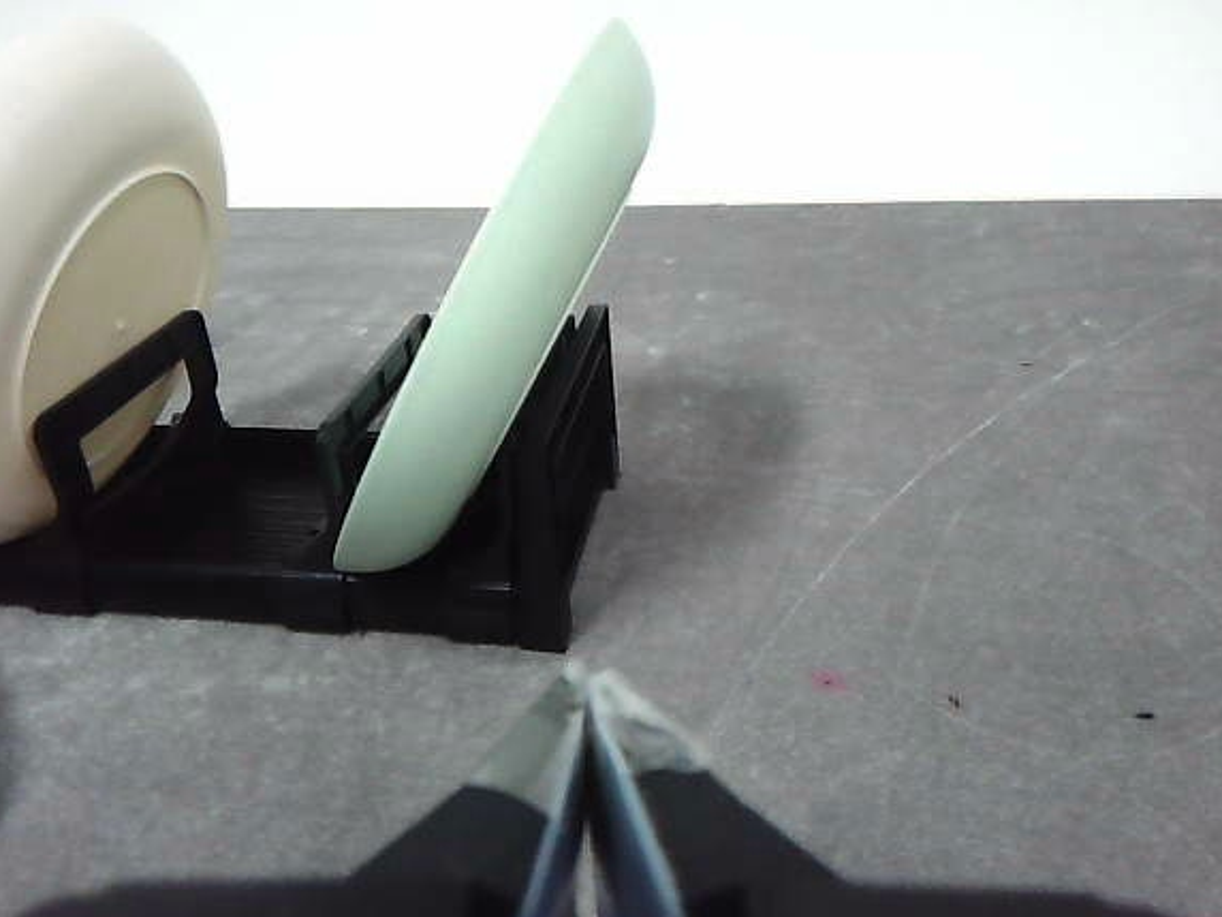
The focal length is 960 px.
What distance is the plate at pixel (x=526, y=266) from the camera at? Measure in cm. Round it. about 24 centimetres
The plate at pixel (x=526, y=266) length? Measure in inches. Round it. about 7 inches
